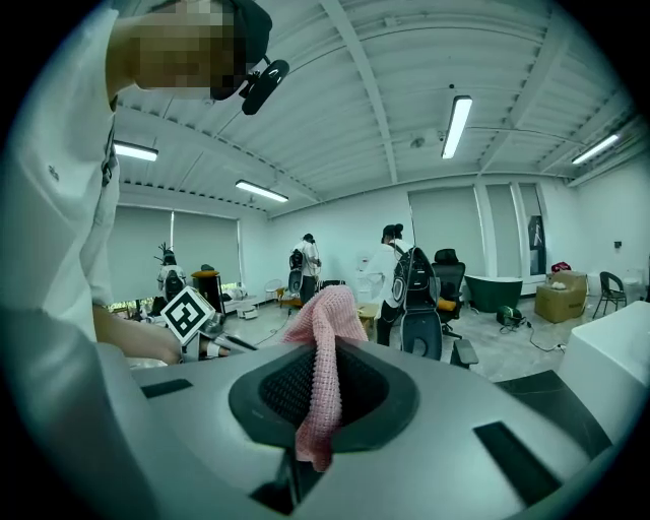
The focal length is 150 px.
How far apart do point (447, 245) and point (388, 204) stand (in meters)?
1.56

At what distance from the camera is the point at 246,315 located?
10.125 ft

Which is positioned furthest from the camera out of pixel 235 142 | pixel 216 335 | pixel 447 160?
pixel 447 160

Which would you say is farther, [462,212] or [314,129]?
[462,212]

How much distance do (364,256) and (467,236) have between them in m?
2.33

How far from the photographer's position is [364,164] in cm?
255.9

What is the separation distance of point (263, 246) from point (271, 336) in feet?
9.46

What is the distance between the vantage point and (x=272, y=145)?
191.4 centimetres

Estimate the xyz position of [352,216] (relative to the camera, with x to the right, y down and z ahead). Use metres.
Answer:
(0.577, -1.044, 3.522)

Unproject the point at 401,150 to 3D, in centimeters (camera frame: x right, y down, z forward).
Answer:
(125.2, -188.8, 214.3)

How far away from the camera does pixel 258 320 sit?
3.04 metres

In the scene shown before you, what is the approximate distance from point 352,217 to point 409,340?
3.05 m

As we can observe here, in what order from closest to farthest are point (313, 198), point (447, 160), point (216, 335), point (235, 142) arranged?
point (216, 335) → point (235, 142) → point (447, 160) → point (313, 198)

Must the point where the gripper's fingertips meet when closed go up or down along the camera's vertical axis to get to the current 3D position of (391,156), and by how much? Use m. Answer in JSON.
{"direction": "up", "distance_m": 1.715}

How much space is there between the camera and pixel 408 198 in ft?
9.90

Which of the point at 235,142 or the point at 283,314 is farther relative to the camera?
the point at 283,314

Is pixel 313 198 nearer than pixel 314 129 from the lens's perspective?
No

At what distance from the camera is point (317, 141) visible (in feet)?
6.37

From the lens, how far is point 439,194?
280.8 centimetres

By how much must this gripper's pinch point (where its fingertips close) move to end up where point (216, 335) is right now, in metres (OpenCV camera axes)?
(-0.176, 0.070, 0.097)

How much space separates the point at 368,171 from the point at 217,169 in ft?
9.46

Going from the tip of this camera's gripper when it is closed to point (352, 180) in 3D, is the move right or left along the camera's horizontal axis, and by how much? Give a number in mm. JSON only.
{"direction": "right", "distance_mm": 554}

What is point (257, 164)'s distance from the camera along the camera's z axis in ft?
7.07

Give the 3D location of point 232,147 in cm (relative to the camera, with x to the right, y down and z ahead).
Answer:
(-142.1, -166.7, 172.6)

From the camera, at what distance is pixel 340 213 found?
3.64 metres

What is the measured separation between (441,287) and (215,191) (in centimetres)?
469.0

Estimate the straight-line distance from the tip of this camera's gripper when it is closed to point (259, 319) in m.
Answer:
3.58
